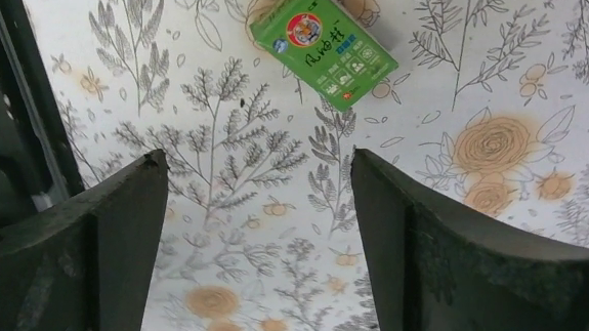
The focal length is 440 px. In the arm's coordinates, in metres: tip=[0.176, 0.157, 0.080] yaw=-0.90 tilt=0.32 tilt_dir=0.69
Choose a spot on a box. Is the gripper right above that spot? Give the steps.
Box: pixel (306, 31)
Going straight down, the gripper lands at: (261, 55)
Gap right in the image ≈ 0.020 m
Gap up in the image ≈ 0.020 m
Image right, in the arm's axes = (cos(yaw), sin(yaw)) = (cos(-0.90), sin(-0.90)) = (0.622, -0.783)
Image up, in the arm's axes = (-sin(yaw), cos(yaw)) = (0.783, 0.622)
Move = gap right × image right + gap up × image up = 0.020 × (0.622, -0.783) + 0.020 × (0.783, 0.622) = (0.028, -0.003) m
New position = tip + move = (0.176, 0.157) + (0.028, -0.003) = (0.204, 0.154) m
Distance to move = √(0.028² + (-0.003)²) = 0.028 m
Lined up (within 0.02 m)? 0.028 ≥ 0.02, so no
